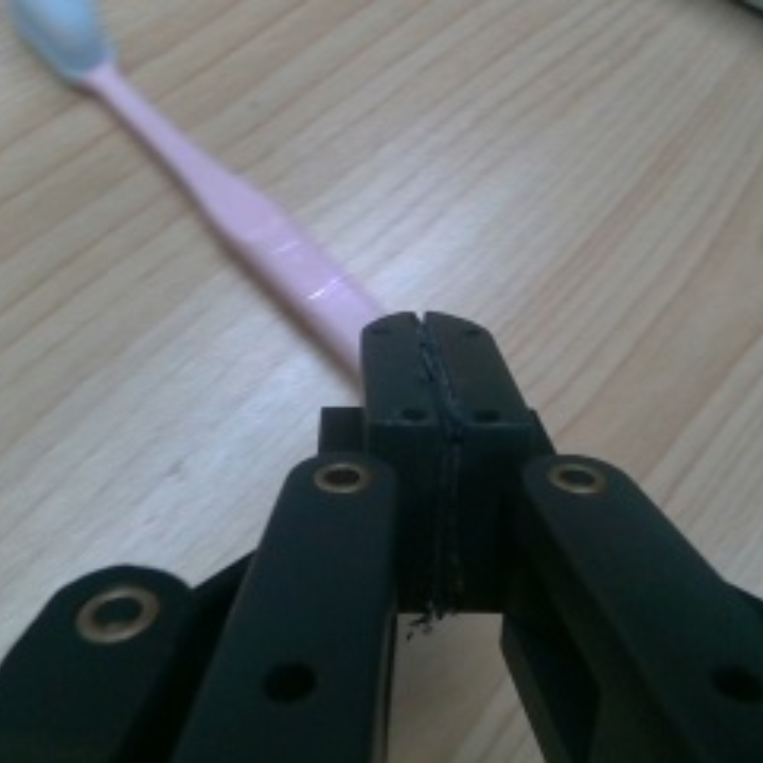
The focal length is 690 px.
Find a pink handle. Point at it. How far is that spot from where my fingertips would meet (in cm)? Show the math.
Where the fingertips would meet: at (436, 394), depth: about 11.2 cm
Pink handle: at (287, 262), depth: about 14.3 cm
Forward = object depth - fingertip depth = 14.3 - 11.2 = 3.1 cm
Right of the fingertips: about -2.8 cm
Down from the fingertips: about -2.7 cm
Straight-line distance = sqrt(forward^2 + right^2 + down^2) = sqrt(3.1^2 + (-2.8)^2 + (-2.7)^2) = 5.0 cm
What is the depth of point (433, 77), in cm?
16.7
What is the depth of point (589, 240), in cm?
15.5
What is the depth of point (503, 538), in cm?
8.2
